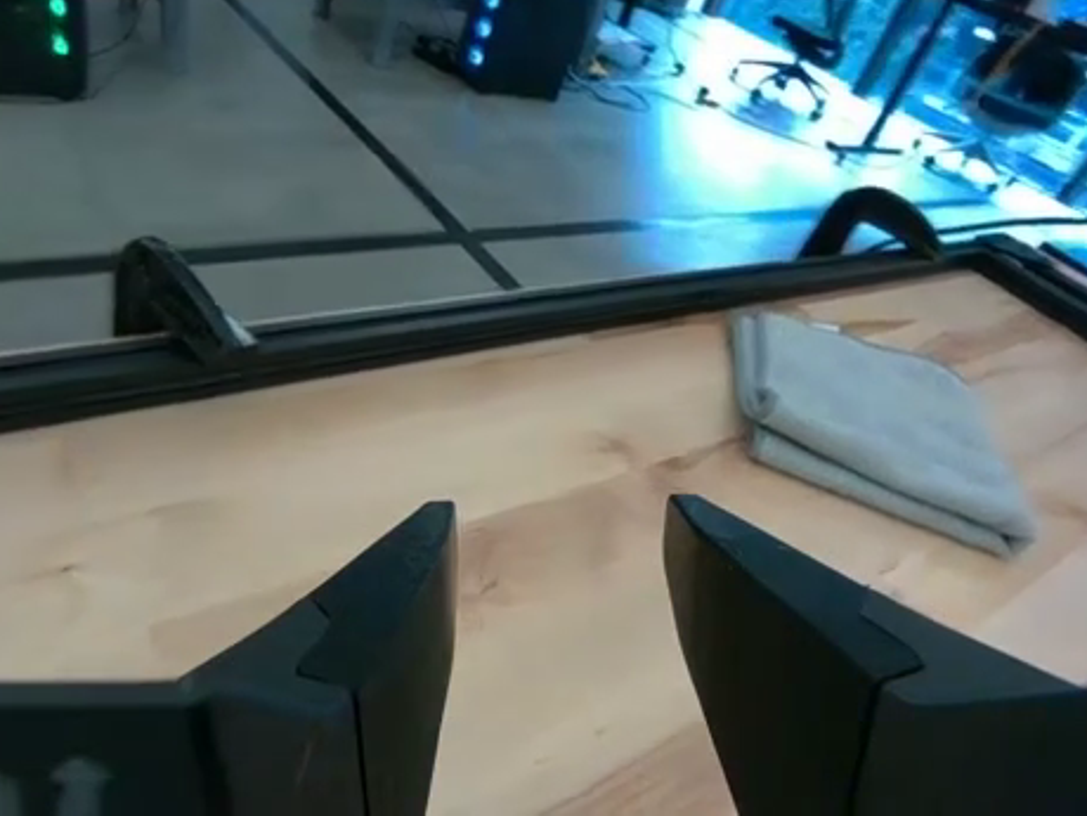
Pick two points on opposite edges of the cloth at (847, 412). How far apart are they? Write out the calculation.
True size ≈ 15.5 cm
Edge pixels: (734, 368), (1016, 479)
Apparent size = √((1016 − 734)² + (479 − 368)²) = 303 px
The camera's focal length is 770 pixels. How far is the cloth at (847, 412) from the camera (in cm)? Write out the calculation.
Distance = focal length × true size ÷ apparent size = 770 × 15.5 ÷ 303 = 39.4 cm
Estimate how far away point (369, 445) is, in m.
0.31
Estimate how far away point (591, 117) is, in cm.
338.8
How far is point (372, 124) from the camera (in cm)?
267.4
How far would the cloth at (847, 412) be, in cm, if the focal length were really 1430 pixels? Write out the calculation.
Distance = focal length × true size ÷ apparent size = 1430 × 15.5 ÷ 303 = 73.2 cm
